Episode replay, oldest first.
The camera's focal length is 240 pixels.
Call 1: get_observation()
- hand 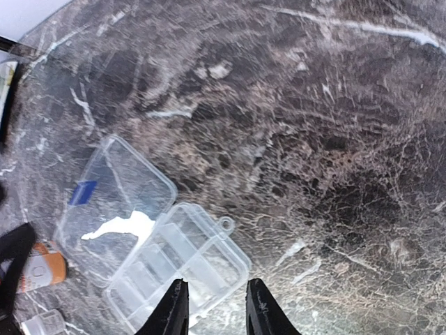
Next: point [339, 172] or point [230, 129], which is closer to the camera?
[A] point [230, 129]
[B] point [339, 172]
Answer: B
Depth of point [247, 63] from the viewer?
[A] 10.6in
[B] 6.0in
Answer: B
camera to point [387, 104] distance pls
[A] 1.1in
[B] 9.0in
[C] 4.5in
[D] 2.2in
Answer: C
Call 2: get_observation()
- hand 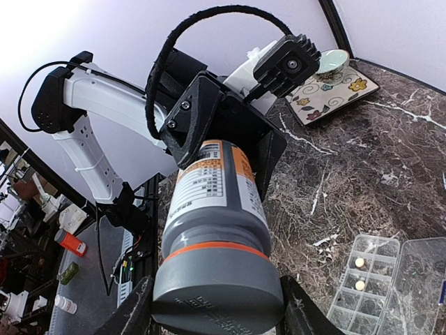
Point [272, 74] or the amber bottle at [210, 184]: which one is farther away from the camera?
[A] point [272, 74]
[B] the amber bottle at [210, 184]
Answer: A
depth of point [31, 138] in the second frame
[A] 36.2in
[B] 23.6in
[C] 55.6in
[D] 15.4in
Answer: B
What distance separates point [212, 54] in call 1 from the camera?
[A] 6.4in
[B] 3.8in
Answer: A
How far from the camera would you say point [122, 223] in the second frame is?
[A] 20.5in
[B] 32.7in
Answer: A
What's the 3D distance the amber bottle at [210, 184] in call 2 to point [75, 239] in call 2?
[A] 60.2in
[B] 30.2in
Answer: B
